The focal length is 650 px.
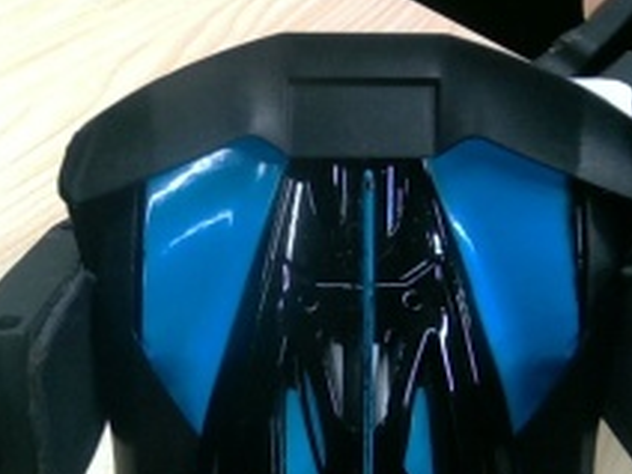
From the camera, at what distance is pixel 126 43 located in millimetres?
350

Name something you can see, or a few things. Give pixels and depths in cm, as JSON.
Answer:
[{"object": "blue-and-black toy car", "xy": [362, 341], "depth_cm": 7.4}]

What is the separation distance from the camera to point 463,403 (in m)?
0.075

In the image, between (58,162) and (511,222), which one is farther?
(58,162)

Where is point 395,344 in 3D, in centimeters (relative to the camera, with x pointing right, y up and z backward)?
(0.9, -1.2, -7.4)

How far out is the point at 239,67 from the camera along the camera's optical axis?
69 mm

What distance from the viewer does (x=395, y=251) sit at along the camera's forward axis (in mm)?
73

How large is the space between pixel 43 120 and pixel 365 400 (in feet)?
0.873

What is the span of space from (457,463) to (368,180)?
1.34 inches

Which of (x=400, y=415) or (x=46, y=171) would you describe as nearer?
(x=400, y=415)

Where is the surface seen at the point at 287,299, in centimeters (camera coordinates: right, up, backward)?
(-0.3, -0.7, -7.4)

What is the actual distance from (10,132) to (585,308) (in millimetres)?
274

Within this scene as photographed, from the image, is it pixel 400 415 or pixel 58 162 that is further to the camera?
pixel 58 162

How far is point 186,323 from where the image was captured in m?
0.075

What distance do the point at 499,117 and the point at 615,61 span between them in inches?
4.14

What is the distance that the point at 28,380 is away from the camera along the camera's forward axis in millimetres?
66

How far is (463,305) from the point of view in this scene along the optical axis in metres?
0.074

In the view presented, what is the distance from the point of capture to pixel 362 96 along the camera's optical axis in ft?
0.227
